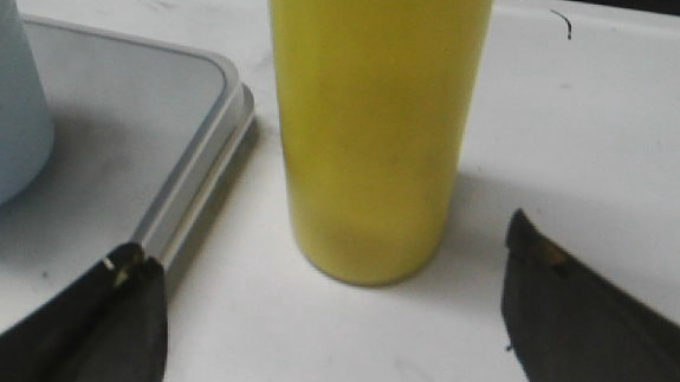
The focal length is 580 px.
If the gripper moves 6 cm straight forward, do its fingertips overshoot the position level with the scale at [151, 117]? True or false? Answer: false
Which way — left or right — should the gripper slide to line up with the scale at [151, 117]? Answer: left
